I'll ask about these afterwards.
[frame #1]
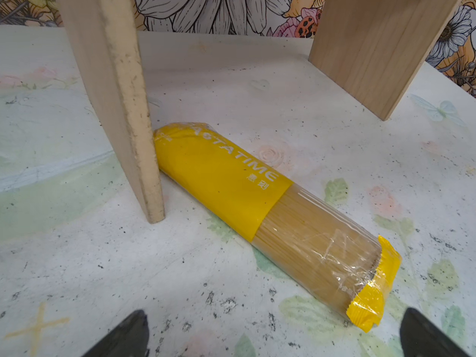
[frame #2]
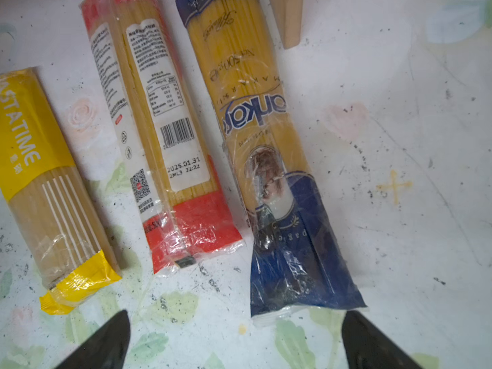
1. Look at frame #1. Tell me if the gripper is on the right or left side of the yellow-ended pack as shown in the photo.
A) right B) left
B
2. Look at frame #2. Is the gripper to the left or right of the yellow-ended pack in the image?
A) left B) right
B
